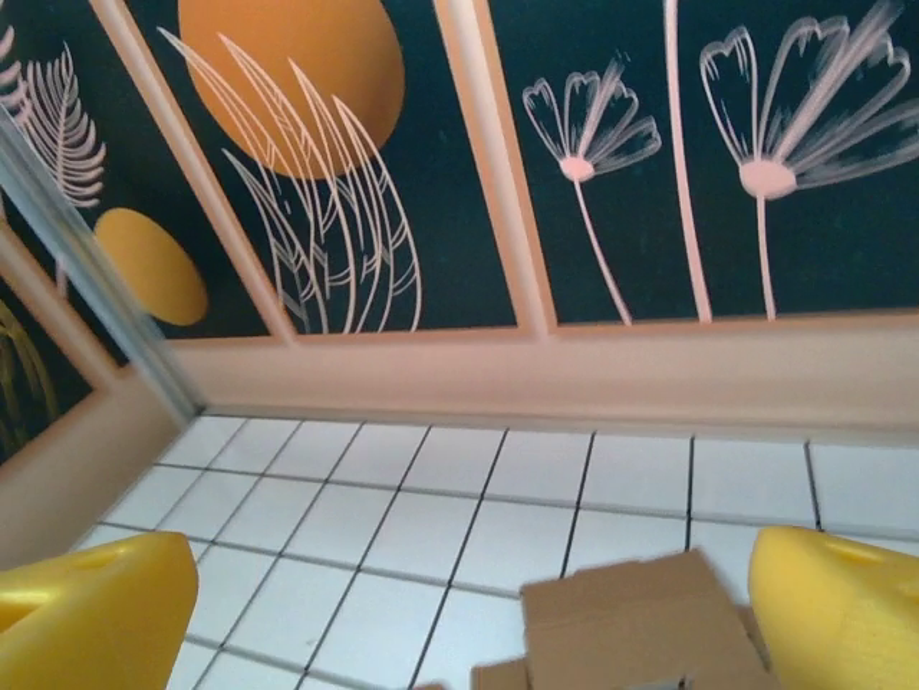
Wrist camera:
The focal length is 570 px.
The lateral move that lines the hand up with the brown cardboard at [623, 626] is 123 millimeters to the right.
In the camera picture, the jaws need to travel toward the brown cardboard at [623, 626] by going down.
The camera sees the brown cardboard at [623, 626] at a depth of 429 millimeters.
